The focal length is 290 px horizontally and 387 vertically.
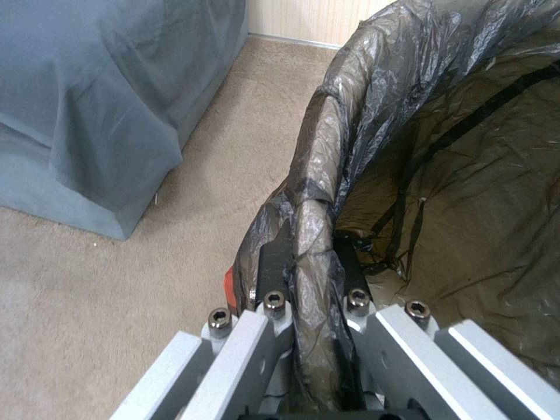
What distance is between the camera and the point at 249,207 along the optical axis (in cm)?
64.0

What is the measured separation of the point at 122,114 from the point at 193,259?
0.796 feet

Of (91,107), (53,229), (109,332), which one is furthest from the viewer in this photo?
(53,229)

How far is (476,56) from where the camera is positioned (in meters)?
0.139

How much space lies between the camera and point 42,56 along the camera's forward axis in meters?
0.369

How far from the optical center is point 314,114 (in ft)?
0.410

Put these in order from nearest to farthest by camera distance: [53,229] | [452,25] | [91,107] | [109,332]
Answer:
[452,25], [91,107], [109,332], [53,229]

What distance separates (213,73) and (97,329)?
48.0cm

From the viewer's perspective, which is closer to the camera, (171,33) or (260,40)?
(171,33)

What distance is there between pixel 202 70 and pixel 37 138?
1.095 feet

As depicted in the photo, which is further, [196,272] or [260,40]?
[260,40]

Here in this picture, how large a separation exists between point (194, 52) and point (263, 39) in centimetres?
54.1

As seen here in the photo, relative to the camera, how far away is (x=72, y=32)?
38.6 centimetres

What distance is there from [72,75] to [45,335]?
1.117ft

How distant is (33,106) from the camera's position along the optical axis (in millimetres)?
390

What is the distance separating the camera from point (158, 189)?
0.664 meters

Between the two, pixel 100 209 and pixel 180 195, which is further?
pixel 180 195

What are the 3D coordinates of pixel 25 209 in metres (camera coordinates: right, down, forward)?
(-0.548, -0.001, 0.606)

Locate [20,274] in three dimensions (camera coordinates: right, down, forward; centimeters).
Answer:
(-50.0, 9.4, 54.4)

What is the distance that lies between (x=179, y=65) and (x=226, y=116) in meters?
0.263

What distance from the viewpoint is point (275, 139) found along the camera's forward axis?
2.519 feet

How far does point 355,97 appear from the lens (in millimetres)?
126

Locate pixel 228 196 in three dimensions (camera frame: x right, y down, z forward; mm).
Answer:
(-119, -23, 658)
